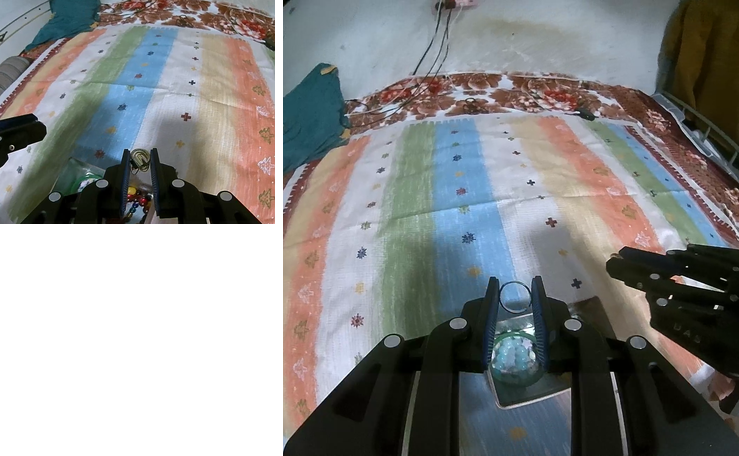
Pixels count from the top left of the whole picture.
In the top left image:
quick check: the spot at pixel column 74, row 56 or the spot at pixel column 198, row 175 closer to cam?
A. the spot at pixel column 198, row 175 B. the spot at pixel column 74, row 56
Answer: A
What's the camera's distance to the spot at pixel column 198, row 74?
A. 38.0 cm B. 9.8 cm C. 24.2 cm D. 15.4 cm
Answer: A
Find the depth of the spot at pixel column 46, row 157.
A. 55.2 cm B. 106.3 cm C. 28.7 cm D. 14.9 cm
Answer: C
Which one is more distant from the lens: the spot at pixel column 260, row 202 or the spot at pixel column 265, row 145?
A. the spot at pixel column 260, row 202 B. the spot at pixel column 265, row 145
Answer: B
What's the camera's distance to the spot at pixel column 66, row 5?
A. 80.1 cm B. 19.4 cm C. 162.9 cm D. 39.4 cm
Answer: A
distance from the spot at pixel column 265, row 145 to the spot at pixel column 260, row 202?
A. 23.0 cm B. 12.0 cm
Answer: B
